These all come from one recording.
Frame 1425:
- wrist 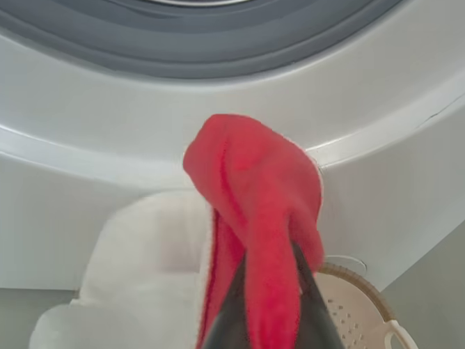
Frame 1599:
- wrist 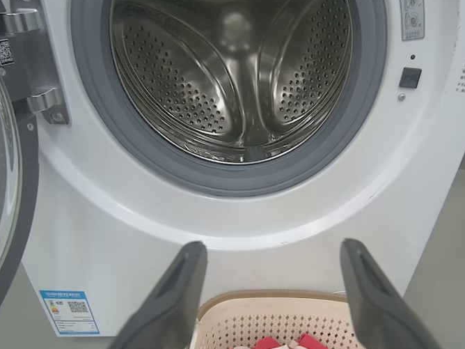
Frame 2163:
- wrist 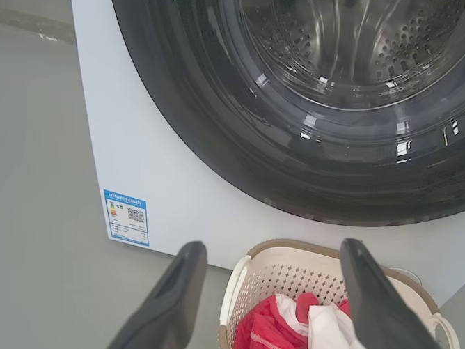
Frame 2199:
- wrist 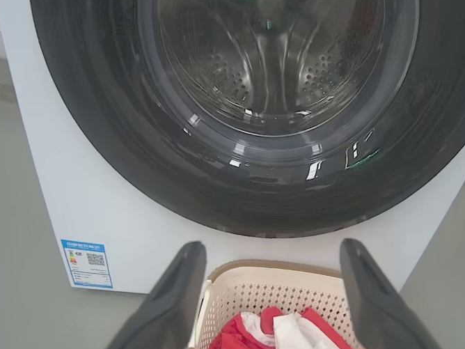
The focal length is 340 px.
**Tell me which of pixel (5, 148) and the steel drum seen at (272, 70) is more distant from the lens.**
Pixel (5, 148) is more distant.

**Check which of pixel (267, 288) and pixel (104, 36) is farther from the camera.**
It would be pixel (267, 288).

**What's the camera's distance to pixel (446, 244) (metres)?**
About 0.915 meters.

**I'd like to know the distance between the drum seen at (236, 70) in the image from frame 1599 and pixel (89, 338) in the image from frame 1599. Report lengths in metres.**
About 0.660 meters apart.

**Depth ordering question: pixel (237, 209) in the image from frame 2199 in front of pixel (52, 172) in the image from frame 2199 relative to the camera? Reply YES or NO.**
YES

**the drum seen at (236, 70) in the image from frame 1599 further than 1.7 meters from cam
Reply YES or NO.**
NO

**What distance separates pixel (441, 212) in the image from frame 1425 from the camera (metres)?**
Approximately 0.304 meters.

